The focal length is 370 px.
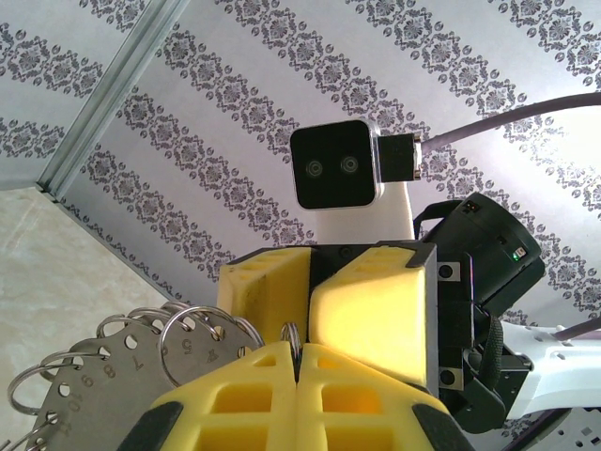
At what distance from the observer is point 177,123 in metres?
0.68

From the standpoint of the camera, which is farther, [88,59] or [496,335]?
[88,59]

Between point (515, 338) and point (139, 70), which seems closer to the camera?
point (515, 338)

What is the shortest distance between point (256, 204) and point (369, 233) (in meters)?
0.50

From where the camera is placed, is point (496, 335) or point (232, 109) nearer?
point (496, 335)

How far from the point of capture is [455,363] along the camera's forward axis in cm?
16.1

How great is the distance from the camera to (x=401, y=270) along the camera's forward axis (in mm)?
108

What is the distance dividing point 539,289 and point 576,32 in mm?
425

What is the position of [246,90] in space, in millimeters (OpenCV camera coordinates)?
(-84, -244, 652)

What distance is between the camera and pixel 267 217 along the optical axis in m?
0.69

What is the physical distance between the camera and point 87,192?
722 millimetres

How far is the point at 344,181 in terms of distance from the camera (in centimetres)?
18.0

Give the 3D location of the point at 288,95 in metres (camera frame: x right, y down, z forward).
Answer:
(-0.009, -0.233, 0.644)

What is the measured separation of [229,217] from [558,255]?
1.935ft

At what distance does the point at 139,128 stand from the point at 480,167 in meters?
0.62

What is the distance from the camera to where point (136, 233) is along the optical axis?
72.4 centimetres

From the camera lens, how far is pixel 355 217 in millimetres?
194
